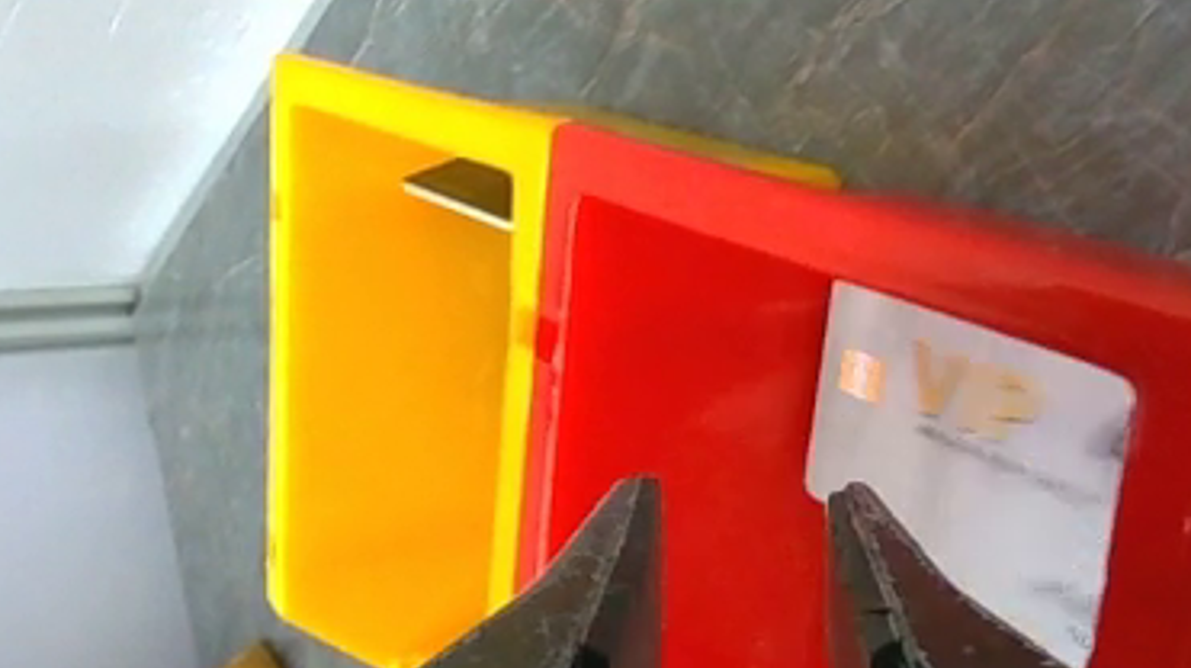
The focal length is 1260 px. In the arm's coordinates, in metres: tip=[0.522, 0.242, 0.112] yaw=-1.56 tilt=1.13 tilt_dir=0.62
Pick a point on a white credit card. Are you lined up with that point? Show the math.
White credit card: pixel (990, 435)
Spot straight below the gripper: (1088, 465)
Error right in the picture ≈ -0.020 m
Error up in the picture ≈ 0.003 m
Picture right, in the arm's axes = (cos(yaw), sin(yaw)) = (cos(-1.56), sin(-1.56)) = (0.011, -1.000)
Picture up, in the arm's axes = (-sin(yaw), cos(yaw)) = (1.000, 0.011)
Move = error right × picture right + error up × picture up = -0.020 × (0.011, -1.000) + 0.003 × (1.000, 0.011) = (0.003, 0.020) m
Target = tip + move = (0.522, 0.242) + (0.003, 0.020) = (0.525, 0.262) m
Distance to move = √(0.003² + 0.020²) = 0.02022 m
Lined up (within 0.02 m)? 0.02022 ≥ 0.02, so no
